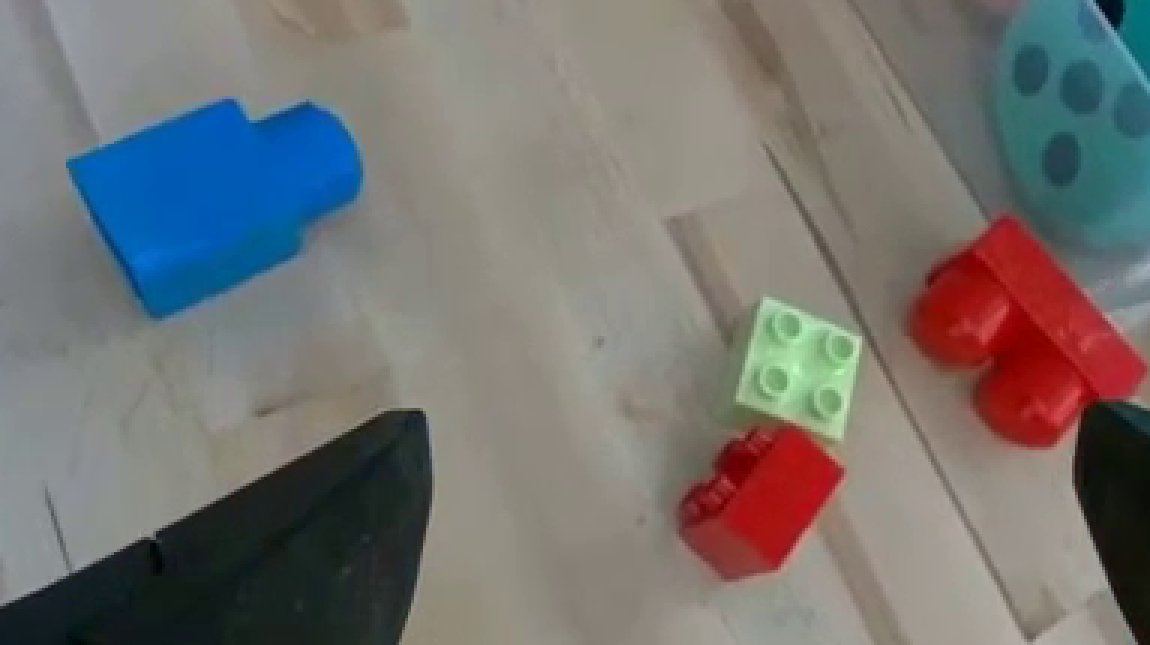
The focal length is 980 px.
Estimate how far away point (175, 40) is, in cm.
25.7
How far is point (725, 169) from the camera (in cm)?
30.1
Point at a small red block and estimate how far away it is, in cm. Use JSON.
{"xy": [758, 496], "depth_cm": 23.3}
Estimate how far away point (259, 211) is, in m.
0.219
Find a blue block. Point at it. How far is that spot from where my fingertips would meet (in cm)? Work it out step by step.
Where the fingertips would meet: at (783, 461), depth ≈ 10.9 cm
Blue block: at (214, 199), depth ≈ 21.6 cm
Forward = object depth − fingertip depth = 21.6 − 10.9 = 10.7 cm
Right of the fingertips ≈ -11.6 cm
Down from the fingertips ≈ -4.0 cm
Distance = √(forward² + right² + down²) = √(10.7² + (-11.6)² + (-4.0)²) = 16.3 cm
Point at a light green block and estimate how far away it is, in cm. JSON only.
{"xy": [803, 364], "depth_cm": 26.4}
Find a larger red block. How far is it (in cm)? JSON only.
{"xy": [1022, 331], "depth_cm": 28.6}
